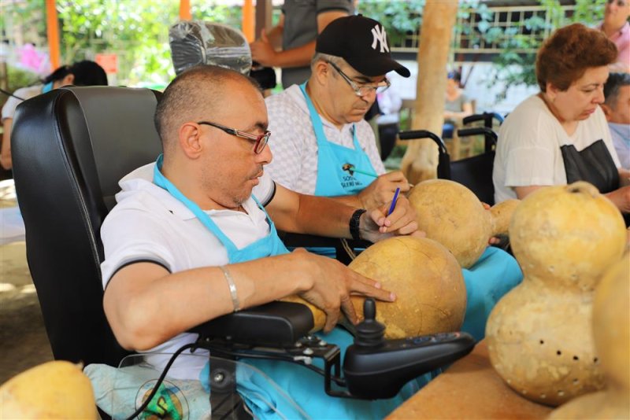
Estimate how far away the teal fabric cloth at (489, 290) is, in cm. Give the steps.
Edges: (512, 255), (462, 330)
True size ≈ 22.9 cm
Apparent size = sqrt((512 - 462)^2 + (330 - 255)^2) = 90 px
Focal length ≈ 690 px
Distance = focal length * true size / apparent size = 690 * 22.9 / 90 = 175.6 cm
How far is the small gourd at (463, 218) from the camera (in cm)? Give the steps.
Edges: (409, 200), (508, 230)
True size ≈ 28.7 cm
Apparent size = sqrt((508 - 409)^2 + (230 - 200)^2) = 103 px
Distance = focal length * true size / apparent size = 690 * 28.7 / 103 = 192.3 cm
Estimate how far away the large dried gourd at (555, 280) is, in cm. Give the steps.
Edges: (581, 181), (543, 404)
True size ≈ 33.1 cm
Apparent size = sqrt((581 - 543)^2 + (404 - 181)^2) = 226 px
Distance = focal length * true size / apparent size = 690 * 33.1 / 226 = 101.1 cm
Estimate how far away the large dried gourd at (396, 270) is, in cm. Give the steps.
Edges: (284, 300), (464, 280)
True size ≈ 38.0 cm
Apparent size = sqrt((464 - 284)^2 + (300 - 280)^2) = 181 px
Distance = focal length * true size / apparent size = 690 * 38.0 / 181 = 144.9 cm
